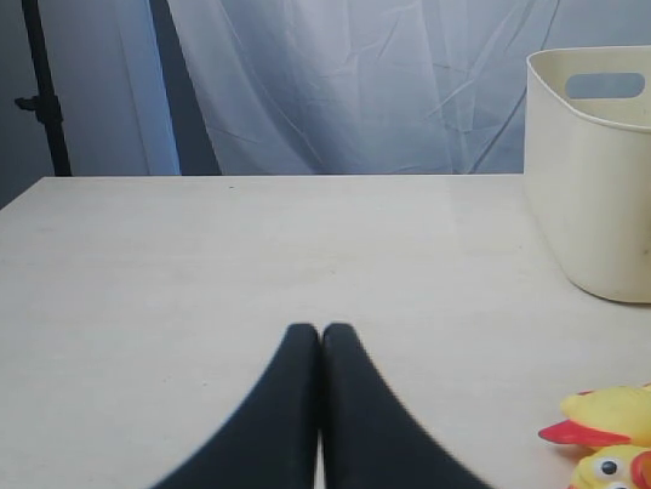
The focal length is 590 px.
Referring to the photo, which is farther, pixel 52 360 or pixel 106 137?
pixel 106 137

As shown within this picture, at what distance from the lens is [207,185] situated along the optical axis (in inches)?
27.34

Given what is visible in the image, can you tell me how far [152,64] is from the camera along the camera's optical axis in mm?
981

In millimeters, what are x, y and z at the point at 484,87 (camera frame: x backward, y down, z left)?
(-784, -207, -210)

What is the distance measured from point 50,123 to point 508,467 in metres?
0.717

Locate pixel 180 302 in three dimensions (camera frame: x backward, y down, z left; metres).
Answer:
(-0.492, 0.047, 0.119)

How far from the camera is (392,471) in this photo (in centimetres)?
7.1

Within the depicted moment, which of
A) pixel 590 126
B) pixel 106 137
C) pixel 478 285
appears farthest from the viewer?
pixel 106 137

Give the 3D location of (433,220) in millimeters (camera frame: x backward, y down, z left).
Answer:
(-595, -24, -107)

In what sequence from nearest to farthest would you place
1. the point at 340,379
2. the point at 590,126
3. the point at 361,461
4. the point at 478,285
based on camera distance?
the point at 361,461
the point at 340,379
the point at 590,126
the point at 478,285

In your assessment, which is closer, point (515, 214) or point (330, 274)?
point (330, 274)

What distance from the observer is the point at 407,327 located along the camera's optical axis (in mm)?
451

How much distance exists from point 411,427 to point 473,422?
0.310 m

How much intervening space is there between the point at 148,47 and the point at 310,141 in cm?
31.8

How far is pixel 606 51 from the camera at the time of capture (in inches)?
22.90

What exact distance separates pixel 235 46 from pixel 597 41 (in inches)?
19.44

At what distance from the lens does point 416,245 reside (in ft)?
1.811

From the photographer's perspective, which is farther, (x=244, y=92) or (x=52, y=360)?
(x=244, y=92)

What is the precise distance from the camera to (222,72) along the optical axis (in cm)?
91.2

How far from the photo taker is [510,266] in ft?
1.689

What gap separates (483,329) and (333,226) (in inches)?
7.80

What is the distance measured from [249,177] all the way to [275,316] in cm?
27.7

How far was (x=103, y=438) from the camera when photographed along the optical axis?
0.373 m
